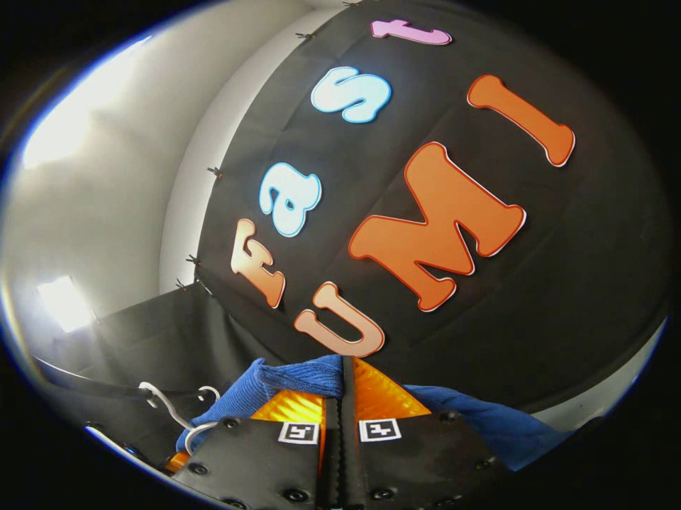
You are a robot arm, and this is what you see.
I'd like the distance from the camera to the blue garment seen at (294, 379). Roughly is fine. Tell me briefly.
Looks like 10 cm.
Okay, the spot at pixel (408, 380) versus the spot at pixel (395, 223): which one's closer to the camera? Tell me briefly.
The spot at pixel (395, 223), by the look of it.
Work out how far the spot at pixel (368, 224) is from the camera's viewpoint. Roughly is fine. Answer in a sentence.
I'd say 57 cm.
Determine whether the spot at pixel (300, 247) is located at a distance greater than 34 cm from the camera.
Yes.
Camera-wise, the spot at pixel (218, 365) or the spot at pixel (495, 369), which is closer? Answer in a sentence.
The closer one is the spot at pixel (495, 369).
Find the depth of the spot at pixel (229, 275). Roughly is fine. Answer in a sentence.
The spot at pixel (229, 275) sits about 94 cm away.
